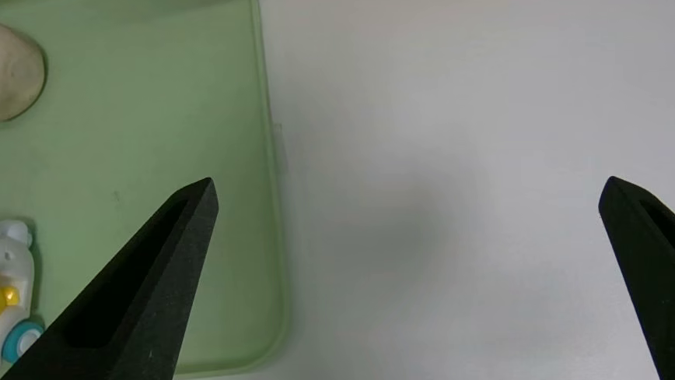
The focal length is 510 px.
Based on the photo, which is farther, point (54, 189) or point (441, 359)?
point (54, 189)

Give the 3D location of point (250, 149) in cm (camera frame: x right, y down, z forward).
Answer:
(-5.2, -2.4, 31.0)

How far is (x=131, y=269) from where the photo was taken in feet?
0.287

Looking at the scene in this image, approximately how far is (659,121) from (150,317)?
10.88 inches

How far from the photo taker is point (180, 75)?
0.329m

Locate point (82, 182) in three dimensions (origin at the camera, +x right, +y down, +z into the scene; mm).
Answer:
(-163, -4, 331)

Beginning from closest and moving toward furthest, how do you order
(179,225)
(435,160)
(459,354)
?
(179,225), (459,354), (435,160)

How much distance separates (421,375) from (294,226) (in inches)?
4.33

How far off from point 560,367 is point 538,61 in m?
0.167

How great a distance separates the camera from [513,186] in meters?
0.272

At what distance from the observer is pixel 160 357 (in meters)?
0.084

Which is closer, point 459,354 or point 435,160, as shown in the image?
point 459,354

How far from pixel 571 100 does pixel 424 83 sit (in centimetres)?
8.1

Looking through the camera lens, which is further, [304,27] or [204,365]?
[304,27]

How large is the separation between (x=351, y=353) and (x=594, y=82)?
201 mm

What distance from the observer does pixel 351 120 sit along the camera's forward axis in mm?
301

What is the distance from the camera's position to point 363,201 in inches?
11.42

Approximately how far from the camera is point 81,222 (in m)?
0.326

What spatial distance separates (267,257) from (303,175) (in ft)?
0.171

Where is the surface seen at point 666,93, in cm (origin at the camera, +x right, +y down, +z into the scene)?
(17.7, -5.2, 26.3)

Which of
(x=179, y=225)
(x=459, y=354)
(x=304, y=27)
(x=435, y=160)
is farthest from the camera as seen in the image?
(x=304, y=27)

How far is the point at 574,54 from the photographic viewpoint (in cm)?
27.8

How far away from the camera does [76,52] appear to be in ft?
1.149
